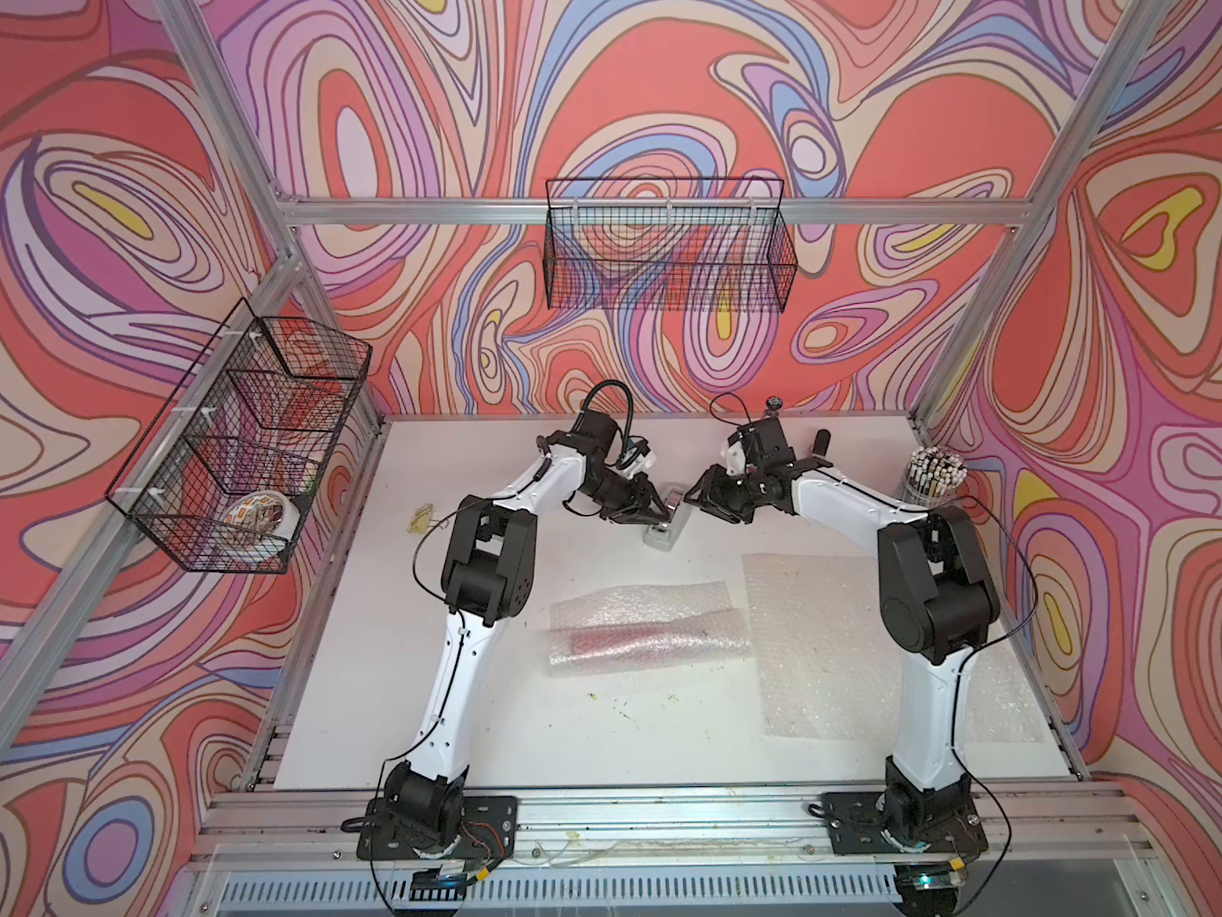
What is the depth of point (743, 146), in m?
0.869
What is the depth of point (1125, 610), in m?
0.764
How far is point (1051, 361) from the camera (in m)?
0.886
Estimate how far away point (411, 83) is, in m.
0.798
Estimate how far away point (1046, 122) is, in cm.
82.9
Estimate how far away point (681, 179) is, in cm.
90.5
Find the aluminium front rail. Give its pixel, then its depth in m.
(759, 856), 0.734 m
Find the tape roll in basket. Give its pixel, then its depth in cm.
(272, 512), 73.0 cm
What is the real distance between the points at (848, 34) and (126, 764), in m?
1.256
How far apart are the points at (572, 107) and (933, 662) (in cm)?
84.6
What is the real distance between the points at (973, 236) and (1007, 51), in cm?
27.0
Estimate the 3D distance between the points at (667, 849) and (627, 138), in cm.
99.4
